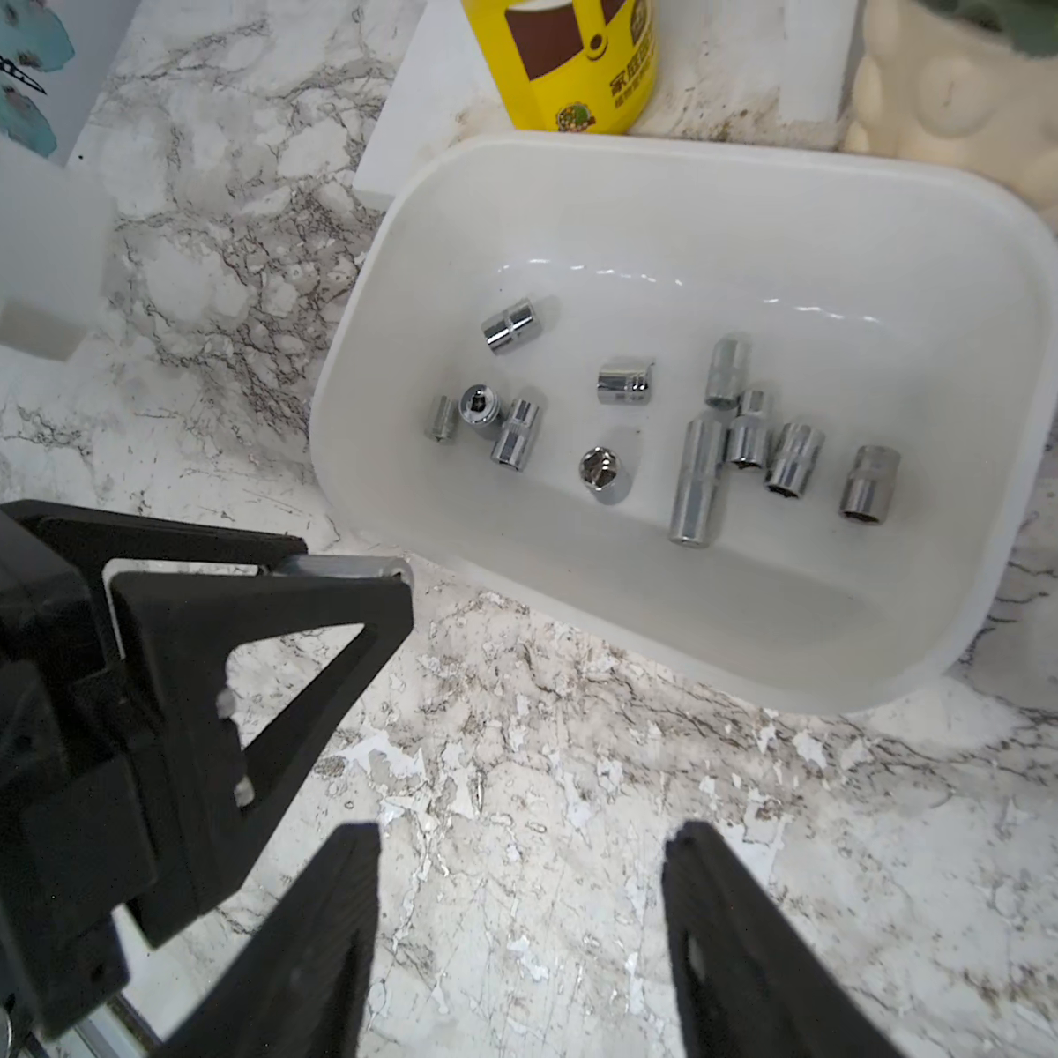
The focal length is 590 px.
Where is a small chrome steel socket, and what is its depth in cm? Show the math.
Position in the image: (868, 487)
Edge pixels: (860, 522), (879, 446)
Size in pixels = sqrt((879 - 860)**2 + (522 - 446)**2) = 78 px
True size ~ 2.8 cm
Distance from the camera = focal length * true size / size in pixels = 590 * 2.8 / 78 = 21.2 cm
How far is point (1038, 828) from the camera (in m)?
0.194
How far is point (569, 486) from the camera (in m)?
0.272
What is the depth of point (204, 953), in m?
0.298
